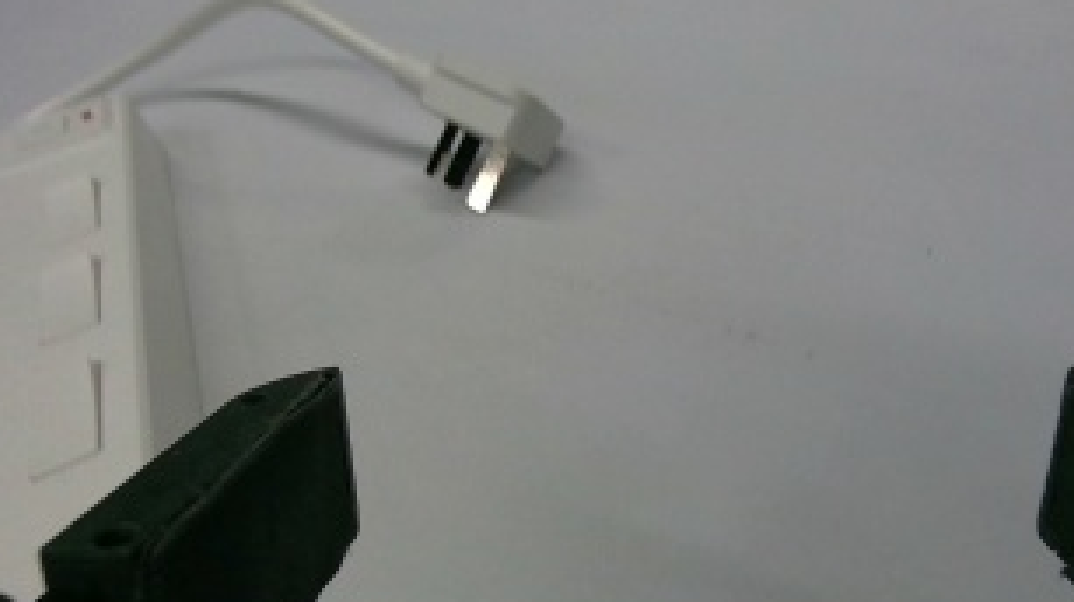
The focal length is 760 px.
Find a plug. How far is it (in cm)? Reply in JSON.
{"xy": [498, 117], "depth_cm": 21.3}
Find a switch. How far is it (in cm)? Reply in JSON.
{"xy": [71, 278], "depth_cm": 19.6}
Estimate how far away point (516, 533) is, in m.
0.157
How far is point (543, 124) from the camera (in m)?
0.226
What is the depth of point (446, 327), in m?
0.200
